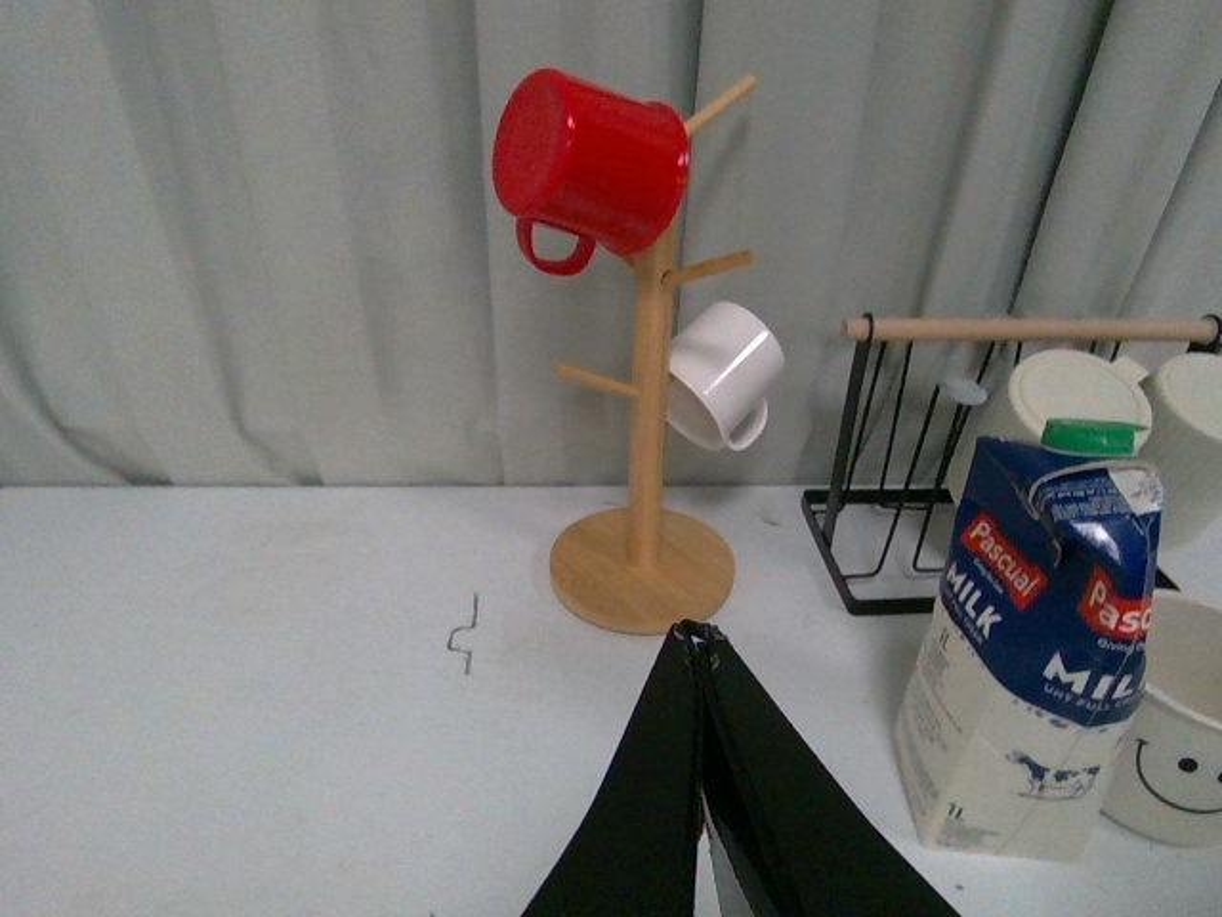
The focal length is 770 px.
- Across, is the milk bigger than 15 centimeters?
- No
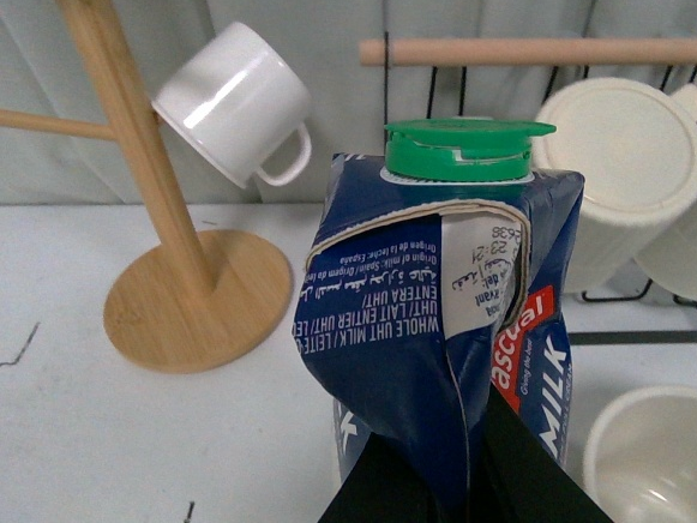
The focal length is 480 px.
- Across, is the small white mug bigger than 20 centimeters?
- No
